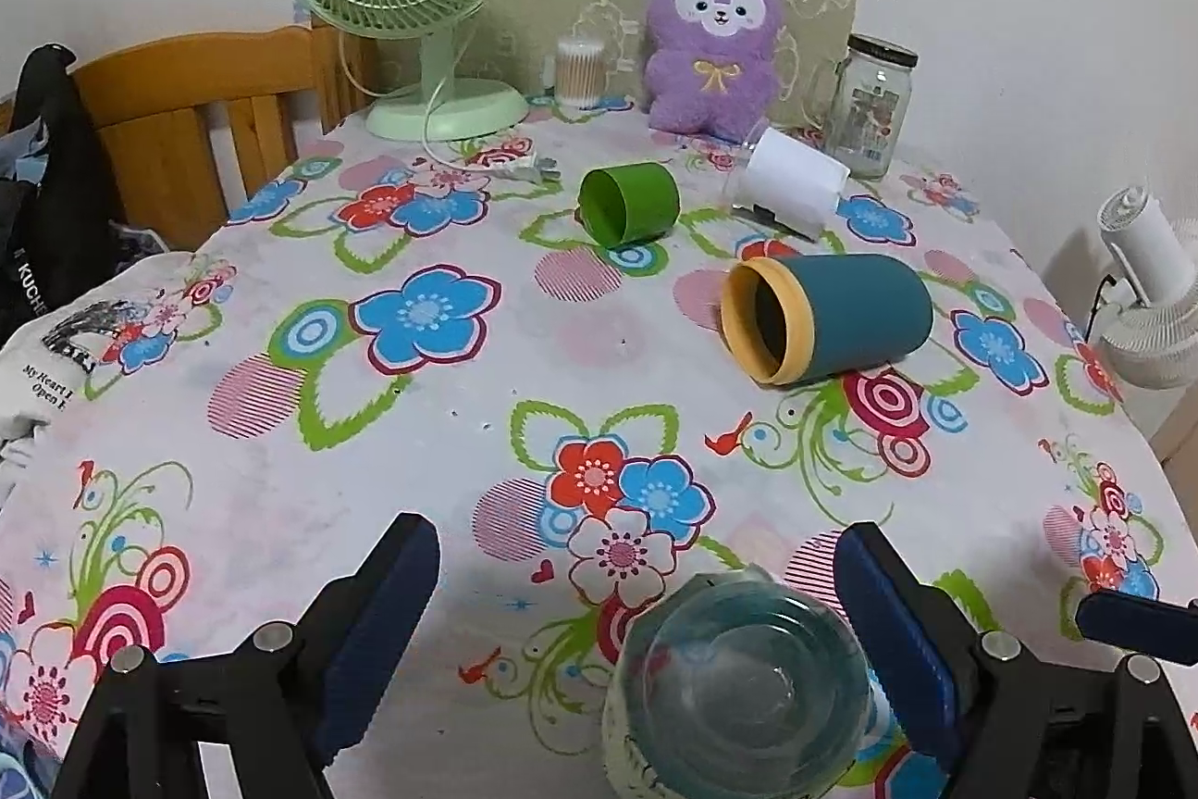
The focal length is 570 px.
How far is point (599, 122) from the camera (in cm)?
54.9
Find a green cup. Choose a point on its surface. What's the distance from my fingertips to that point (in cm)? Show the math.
Where the fingertips would meet: at (631, 515), depth ≈ 13.1 cm
Green cup: at (628, 203), depth ≈ 33.6 cm
Forward = object depth - fingertip depth = 33.6 - 13.1 = 20.5 cm
Right of the fingertips ≈ -0.2 cm
Down from the fingertips ≈ -13.4 cm
Distance = √(forward² + right² + down²) = √(20.5² + (-0.2)² + (-13.4)²) = 24.5 cm
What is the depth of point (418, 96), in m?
0.53
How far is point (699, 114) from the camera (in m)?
0.53
